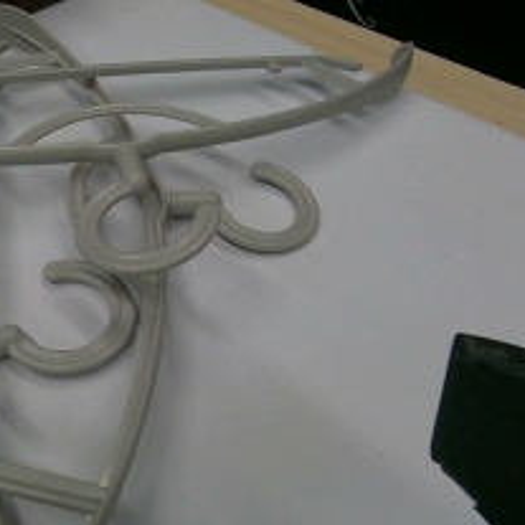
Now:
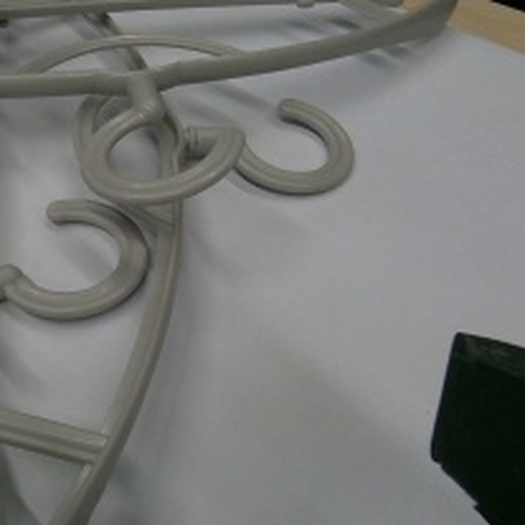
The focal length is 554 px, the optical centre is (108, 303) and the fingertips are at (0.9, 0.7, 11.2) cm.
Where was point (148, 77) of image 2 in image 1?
[134, 150]
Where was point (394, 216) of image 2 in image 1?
[355, 272]
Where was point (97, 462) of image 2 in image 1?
[98, 511]
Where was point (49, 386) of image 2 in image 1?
[52, 440]
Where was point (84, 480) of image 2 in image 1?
out of view
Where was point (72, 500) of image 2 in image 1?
out of view
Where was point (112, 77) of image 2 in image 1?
[101, 148]
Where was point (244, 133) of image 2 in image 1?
[221, 195]
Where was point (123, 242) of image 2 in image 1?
[113, 300]
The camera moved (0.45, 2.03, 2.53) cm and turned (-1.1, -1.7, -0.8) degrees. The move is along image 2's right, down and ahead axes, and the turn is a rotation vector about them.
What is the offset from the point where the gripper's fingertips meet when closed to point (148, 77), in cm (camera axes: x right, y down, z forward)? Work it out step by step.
In image 1: (134, 150)
Lens distortion: small
Without the rotation = (134, 150) rotated by (1.1, 1.7, 0.8) degrees = (153, 139)
Shift in y = 139 - 77 = 62 px
Pixels from centre = 139 - 303 = -164 px
Depth = (focal length · move down - pixels from centre · move ahead) / shift = (554 · 2.03 - (-164) · 2.53) / 62 = (1124.62 - (-414.92)) / 62 = 1539.54 / 62 = 24.8 cm
Right of the camera = (x - centre x) · depth / focal length = (148 - 108) · 24.8 / 554 = 1.8 cm
Down from the camera = (y - centre y) · depth / focal length = (77 - 303) · 24.8 / 554 = -10.1 cm
Offset = (right, down, depth) - fingertips = (1.8, -10.1, 24.8) - (0.9, 0.7, 11.2) = (0.9, -10.8, 13.6) cm
If I closed now, would that point be between the fingertips? no
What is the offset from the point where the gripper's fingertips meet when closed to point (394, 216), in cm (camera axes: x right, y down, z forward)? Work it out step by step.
In image 1: (355, 272)
Lens distortion: small
Without the rotation = (355, 272) rotated by (1.1, 1.7, 0.8) degrees = (376, 264)
Shift in y = 264 - 216 = 48 px
Pixels from centre = 264 - 303 = -39 px
Depth = (focal length · move down - pixels from centre · move ahead) / shift = (554 · 2.03 - (-39) · 2.53) / 48 = (1124.62 - (-98.67)) / 48 = 1223.29 / 48 = 25.5 cm
Right of the camera = (x - centre x) · depth / focal length = (394 - 108) · 25.5 / 554 = 13.2 cm
Down from the camera = (y - centre y) · depth / focal length = (216 - 303) · 25.5 / 554 = -4.0 cm
Offset = (right, down, depth) - fingertips = (13.2, -4.0, 25.5) - (0.9, 0.7, 11.2) = (12.3, -4.7, 14.3) cm
If I closed now, would that point be between the fingertips? no
